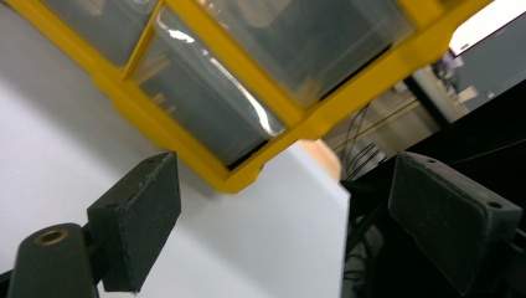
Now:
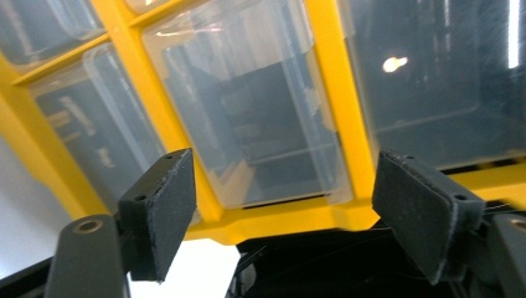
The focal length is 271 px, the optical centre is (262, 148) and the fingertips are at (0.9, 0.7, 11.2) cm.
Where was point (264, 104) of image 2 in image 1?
out of view
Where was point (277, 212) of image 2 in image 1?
[348, 85]
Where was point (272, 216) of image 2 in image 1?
[346, 89]
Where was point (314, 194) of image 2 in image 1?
[378, 50]
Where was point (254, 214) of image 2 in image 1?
[330, 97]
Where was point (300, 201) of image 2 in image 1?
[369, 65]
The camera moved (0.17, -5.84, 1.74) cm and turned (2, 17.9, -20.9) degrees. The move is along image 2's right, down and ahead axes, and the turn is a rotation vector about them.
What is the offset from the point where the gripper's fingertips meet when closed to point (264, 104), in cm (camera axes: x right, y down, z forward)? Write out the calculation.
In image 1: out of view, so can't triangulate
Estimated depth ≈ 13.9 cm
Right of the camera = (x − centre x) × depth ÷ focal length = (264 − 262) × 13.9 ÷ 271 = 0.1 cm
Down from the camera = (y − centre y) × depth ÷ focal length = (104 − 148) × 13.9 ÷ 271 = -2.3 cm
Offset = (right, down, depth) − fingertips = (0.1, -2.3, 13.9) − (0.9, 0.7, 11.2) = (-0.8, -3.0, 2.7) cm
If I closed now, would that point be between the fingertips? no
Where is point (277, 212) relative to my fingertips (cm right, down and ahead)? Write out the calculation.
In image 1: (348, 85)
Lens distortion: small
With the camera's turn undone = (348, 85) rotated by (-2, -17.9, 20.9) degrees = (276, 116)
Disparity in y = 116 − 212 = -96 px
Pixels from centre = 116 − 148 = -32 px
Depth = (focal length × move down − pixels from centre × move ahead) ÷ disparity = (271 × (-5.84) − (-32) × 1.74) ÷ (-96) = (-1582.64 − (-55.68)) ÷ (-96) = -1526.96 ÷ (-96) = 15.9 cm
Right of the camera = (x − centre x) × depth ÷ focal length = (277 − 262) × 15.9 ÷ 271 = 0.9 cm
Down from the camera = (y − centre y) × depth ÷ focal length = (212 − 148) × 15.9 ÷ 271 = 3.8 cm
Offset = (right, down, depth) − fingertips = (0.9, 3.8, 15.9) − (0.9, 0.7, 11.2) = (0.0, 3.1, 4.7) cm
If I closed now, would that point be between the fingertips? no
